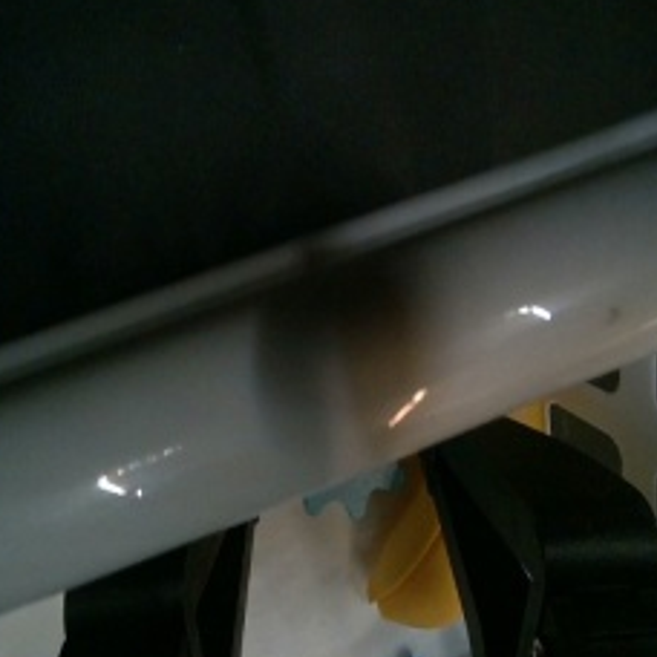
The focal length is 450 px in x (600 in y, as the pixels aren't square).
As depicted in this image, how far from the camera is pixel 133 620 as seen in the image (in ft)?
0.225

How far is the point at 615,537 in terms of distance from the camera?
72 millimetres

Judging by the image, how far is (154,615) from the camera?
0.225 feet

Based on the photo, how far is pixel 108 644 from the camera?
6.8 centimetres

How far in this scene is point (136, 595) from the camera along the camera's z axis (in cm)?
6.9
